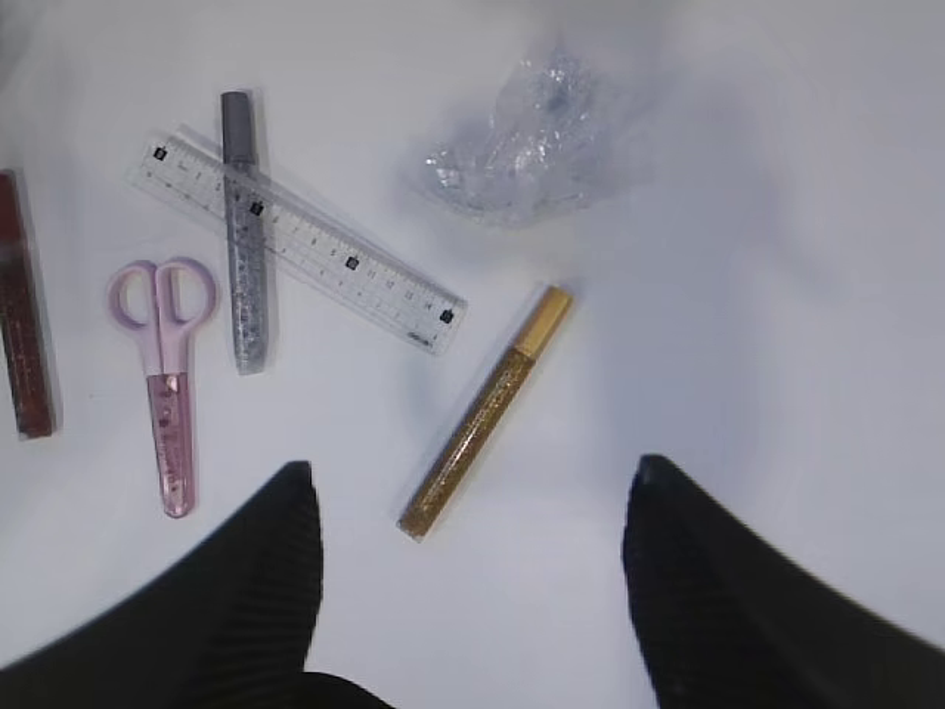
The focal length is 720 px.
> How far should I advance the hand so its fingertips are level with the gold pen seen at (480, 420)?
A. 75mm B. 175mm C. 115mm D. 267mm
B
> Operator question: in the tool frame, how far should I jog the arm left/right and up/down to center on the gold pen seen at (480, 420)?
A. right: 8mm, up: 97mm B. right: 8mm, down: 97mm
B
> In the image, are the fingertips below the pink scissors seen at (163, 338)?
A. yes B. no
A
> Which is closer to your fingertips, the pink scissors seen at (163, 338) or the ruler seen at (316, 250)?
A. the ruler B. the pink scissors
A
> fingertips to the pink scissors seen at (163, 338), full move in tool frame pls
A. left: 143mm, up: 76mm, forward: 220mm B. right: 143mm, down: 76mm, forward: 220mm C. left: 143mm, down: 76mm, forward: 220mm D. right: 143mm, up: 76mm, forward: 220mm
C
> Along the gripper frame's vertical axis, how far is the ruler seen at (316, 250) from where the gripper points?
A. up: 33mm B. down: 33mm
B
